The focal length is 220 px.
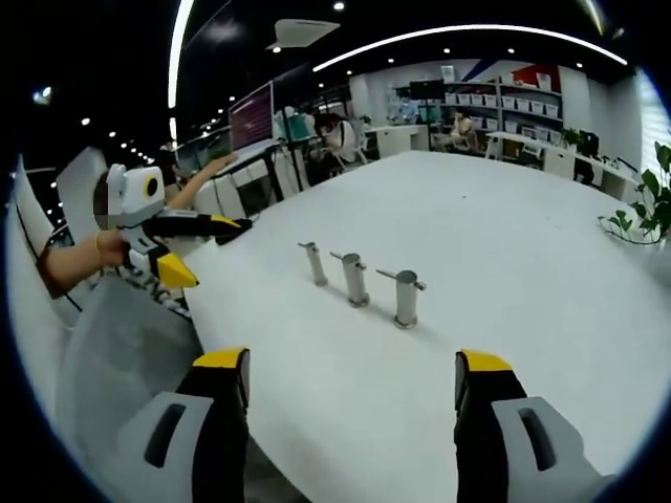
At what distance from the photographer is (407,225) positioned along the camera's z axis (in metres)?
0.408

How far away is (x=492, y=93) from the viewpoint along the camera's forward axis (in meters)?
3.028

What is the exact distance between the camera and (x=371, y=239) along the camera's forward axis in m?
0.387

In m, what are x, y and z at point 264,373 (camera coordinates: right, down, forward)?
(-0.087, 0.124, 0.201)

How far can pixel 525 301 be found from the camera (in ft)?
0.681

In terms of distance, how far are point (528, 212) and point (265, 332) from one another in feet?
1.883

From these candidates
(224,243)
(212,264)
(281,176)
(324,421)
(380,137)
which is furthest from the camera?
(380,137)

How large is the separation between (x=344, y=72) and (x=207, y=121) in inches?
157.12

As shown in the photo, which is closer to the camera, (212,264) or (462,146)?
(212,264)

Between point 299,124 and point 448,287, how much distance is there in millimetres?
1985

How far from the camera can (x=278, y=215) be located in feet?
1.889

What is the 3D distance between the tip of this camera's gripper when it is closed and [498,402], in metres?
0.089

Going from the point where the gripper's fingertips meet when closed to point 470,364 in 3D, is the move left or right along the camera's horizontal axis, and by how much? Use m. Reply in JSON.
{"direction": "right", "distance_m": 0.056}

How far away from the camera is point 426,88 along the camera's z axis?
2.878 m

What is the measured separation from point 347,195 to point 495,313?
0.490 metres

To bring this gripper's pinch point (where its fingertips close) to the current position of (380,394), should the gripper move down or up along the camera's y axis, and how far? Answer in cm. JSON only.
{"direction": "down", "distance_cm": 6.1}

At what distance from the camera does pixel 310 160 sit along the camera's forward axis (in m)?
2.342

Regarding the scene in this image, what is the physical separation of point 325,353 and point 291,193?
218.4 cm

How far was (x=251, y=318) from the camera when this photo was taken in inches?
10.74

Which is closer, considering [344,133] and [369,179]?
[369,179]

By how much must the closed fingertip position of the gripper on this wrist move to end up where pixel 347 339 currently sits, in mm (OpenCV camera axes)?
(-3, 27, 102)

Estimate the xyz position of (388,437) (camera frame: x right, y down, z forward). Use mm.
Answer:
(34, 146, 133)

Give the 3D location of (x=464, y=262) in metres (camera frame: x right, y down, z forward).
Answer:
(0.172, 0.009, 0.292)

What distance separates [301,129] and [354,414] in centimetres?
208.4

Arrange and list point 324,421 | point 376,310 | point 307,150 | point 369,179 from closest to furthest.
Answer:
point 324,421 < point 376,310 < point 369,179 < point 307,150

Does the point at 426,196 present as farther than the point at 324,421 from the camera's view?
Yes

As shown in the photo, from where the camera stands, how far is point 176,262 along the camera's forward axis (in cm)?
16.8
